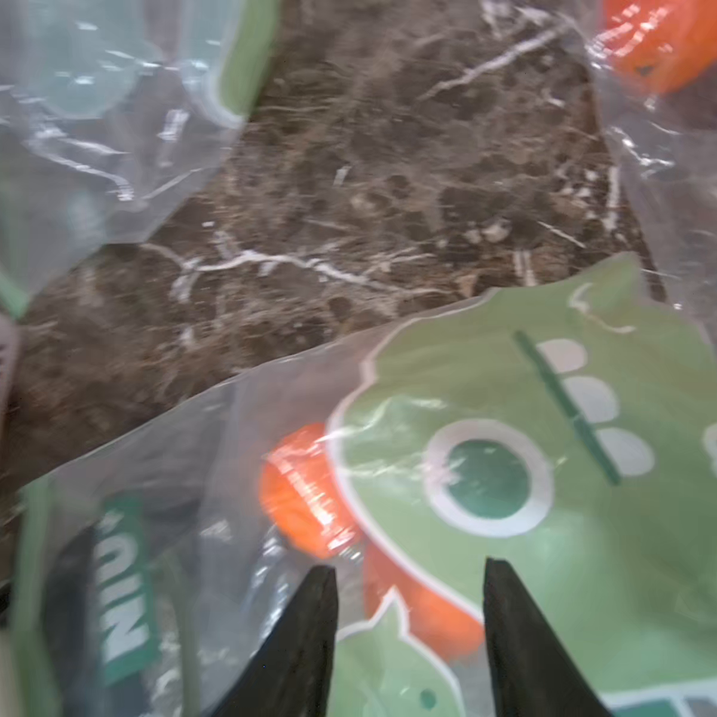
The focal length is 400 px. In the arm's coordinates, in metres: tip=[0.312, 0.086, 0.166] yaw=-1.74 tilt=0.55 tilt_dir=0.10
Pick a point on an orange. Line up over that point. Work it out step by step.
Orange: at (659, 40)
Going straight down, the gripper lands at: (453, 462)
Error right in the picture ~ 0.102 m
Error up in the picture ~ 0.199 m
Picture right, in the arm's axes = (cos(yaw), sin(yaw)) = (cos(-1.74), sin(-1.74)) = (-0.168, -0.986)
Picture up, in the arm's axes = (-sin(yaw), cos(yaw)) = (0.986, -0.168)
Move = error right * picture right + error up * picture up = 0.102 * (-0.168, -0.986) + 0.199 * (0.986, -0.168) = (0.179, -0.134) m
New position = tip + move = (0.312, 0.086) + (0.179, -0.134) = (0.491, -0.048) m
Length of the move = sqrt(0.179**2 + (-0.134)**2) = 0.224 m
Lined up before the move (within 0.02 m)? 0.224 >= 0.02, so no
